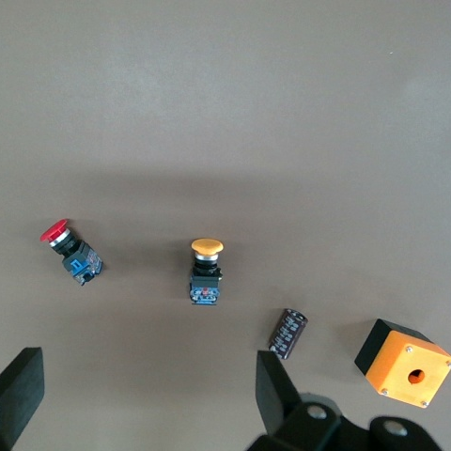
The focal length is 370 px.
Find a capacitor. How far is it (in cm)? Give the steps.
Position in the image: (287, 332)
Opposite edges: (274, 327), (298, 339)
Size in the image = sqrt((298 - 274)**2 + (339 - 327)**2) = 27 px
Real size ~ 3.4 cm
Depth = focal length * real size / size in the image = 370 * 3.4 / 27 = 46.6 cm
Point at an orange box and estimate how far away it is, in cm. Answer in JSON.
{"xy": [402, 363], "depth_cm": 44.9}
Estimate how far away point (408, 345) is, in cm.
44.5
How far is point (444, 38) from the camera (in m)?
0.411
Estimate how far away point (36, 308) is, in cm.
48.8
